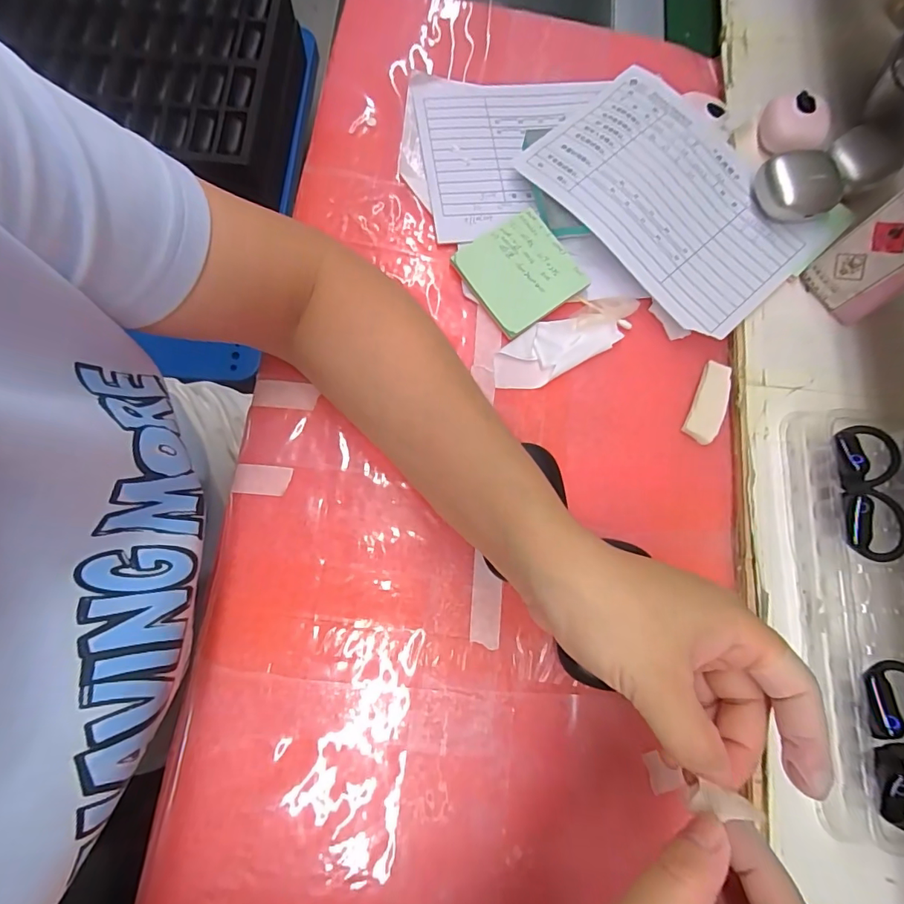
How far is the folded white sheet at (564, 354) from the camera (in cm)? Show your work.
Edges: (495, 386), (615, 320)
Real size ≈ 10.1 cm
Size in the image = √((615 − 495)² + (386 − 320)²) = 137 px
Focal length ≈ 470 px
Depth = focal length × real size / size in the image = 470 × 10.1 / 137 = 34.6 cm
